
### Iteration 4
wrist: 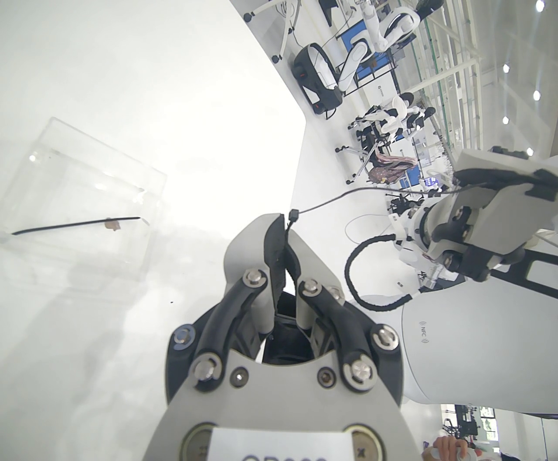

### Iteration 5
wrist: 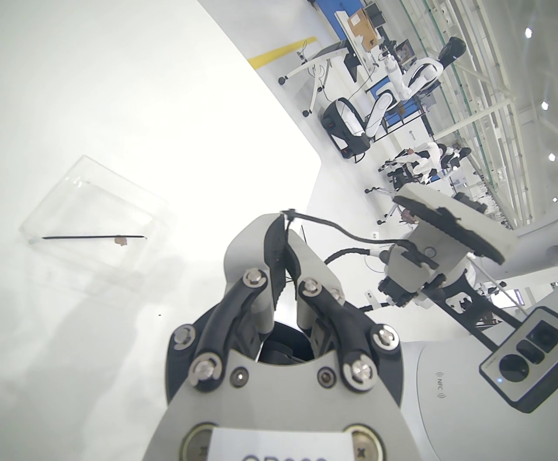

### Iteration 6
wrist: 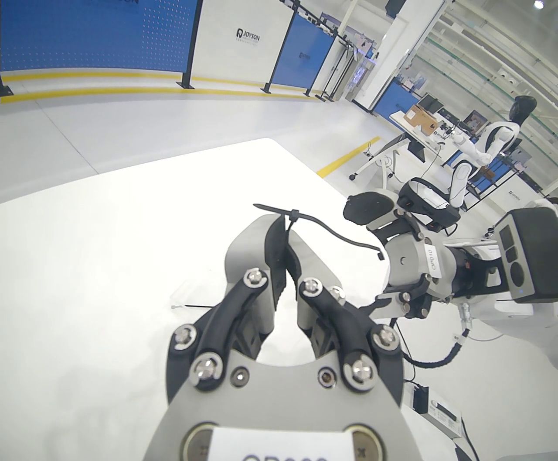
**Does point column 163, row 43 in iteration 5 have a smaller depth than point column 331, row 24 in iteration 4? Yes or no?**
Yes.

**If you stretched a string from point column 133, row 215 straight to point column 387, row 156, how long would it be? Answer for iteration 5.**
Roughly 4.98 meters.

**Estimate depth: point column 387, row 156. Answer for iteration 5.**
Roughly 4.36 meters.

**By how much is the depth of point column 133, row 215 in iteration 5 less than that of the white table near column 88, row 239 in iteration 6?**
0.06 meters.

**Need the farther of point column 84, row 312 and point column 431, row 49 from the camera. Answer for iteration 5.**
Point column 431, row 49.

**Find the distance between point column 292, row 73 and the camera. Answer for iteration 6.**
Roughly 3.31 meters.

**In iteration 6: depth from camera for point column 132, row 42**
Roughly 1.53 meters.

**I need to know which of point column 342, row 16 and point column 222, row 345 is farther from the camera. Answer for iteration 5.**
Point column 342, row 16.

